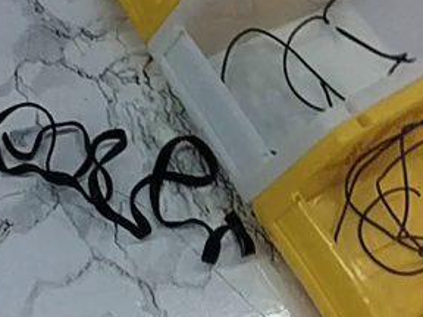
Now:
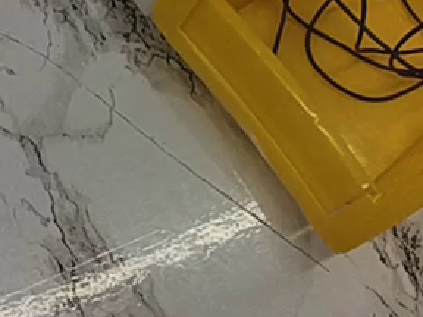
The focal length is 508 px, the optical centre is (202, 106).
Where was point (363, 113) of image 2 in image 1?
[394, 284]
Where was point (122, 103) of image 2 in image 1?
[219, 263]
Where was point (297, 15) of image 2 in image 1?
[355, 206]
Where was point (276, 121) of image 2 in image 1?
[336, 295]
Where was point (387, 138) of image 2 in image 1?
[410, 303]
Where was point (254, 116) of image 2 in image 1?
[321, 290]
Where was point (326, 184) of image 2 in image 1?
out of view
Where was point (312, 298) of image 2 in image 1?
out of view
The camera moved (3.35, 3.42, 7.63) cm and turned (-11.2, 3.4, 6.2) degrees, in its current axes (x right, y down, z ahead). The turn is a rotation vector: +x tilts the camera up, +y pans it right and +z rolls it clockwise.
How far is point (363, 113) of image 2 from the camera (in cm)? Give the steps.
In image 1: (394, 284)
Lens distortion: too large to triangulate
Depth by eye ≈ 21.9 cm
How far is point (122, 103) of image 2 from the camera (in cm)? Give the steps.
In image 1: (219, 263)
Lens distortion: too large to triangulate
Depth by eye ≈ 21.6 cm
